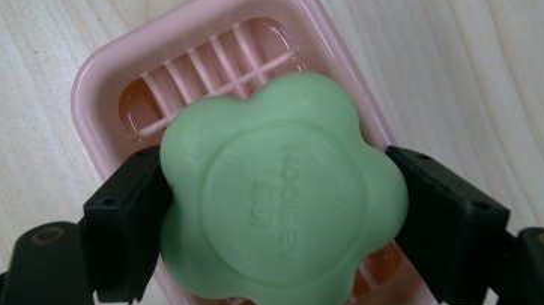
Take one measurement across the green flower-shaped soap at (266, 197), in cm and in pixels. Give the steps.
Physical size ≈ 5.2 cm
Opposite edges: (175, 197), (406, 197)
Apparent size = 406 − 175 = 231 px
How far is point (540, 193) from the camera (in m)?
0.133
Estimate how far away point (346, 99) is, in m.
0.071
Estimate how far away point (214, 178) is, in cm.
6.6
